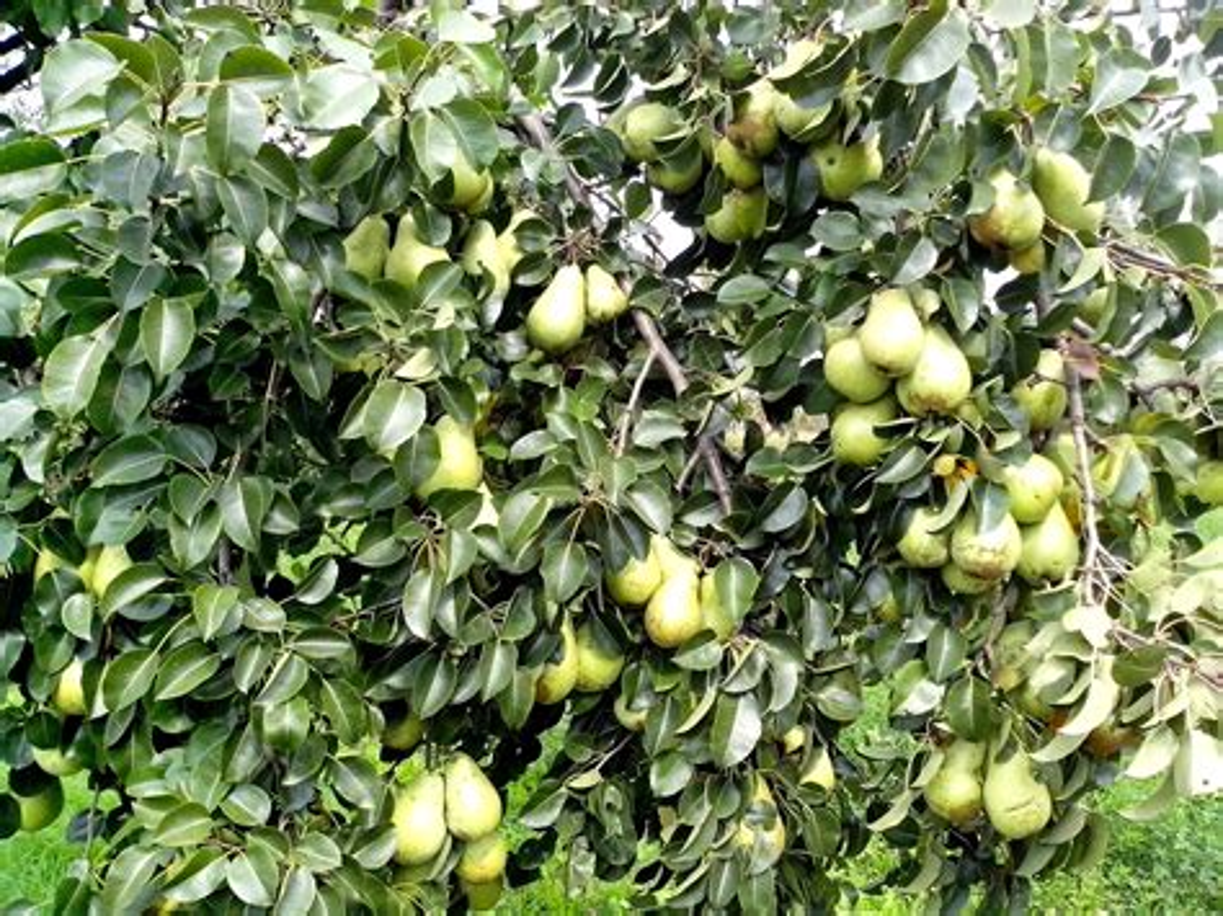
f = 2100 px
Quick sanity check: the pear at 419,819 more than 4 m out from the camera? Return a boolean. Answer: false
camera to the ripe pear at 558,669 distance pls
(in metres) Tell me briefly. Answer: Roughly 2.13 m from the viewpoint.
Give the 3D distance separating the ripe pear at 558,669 and the pear at 419,819. (in metres) Tell me briefly. Answer: Roughly 0.21 m in a straight line.
what depth is the cluster of pears at 888,365 at
(in metres) Tell me briefly. Answer: About 2.01 m.
Please tell me the depth of the spot at 976,620 as seen from the camera. (in metres) Tell me briefly. Answer: 2.12 m.
Tell me how far into the scene the spot at 192,486 sits, measured from the camera. (in metres) Tell me briefly. Answer: 1.99 m, roughly.
What's the depth to the spot at 1190,692 (metres)? Tell me briefly. Answer: About 1.87 m from the camera.
Could you check if the spot at 310,86 is closer to the camera than 3 m? Return a boolean. Answer: true
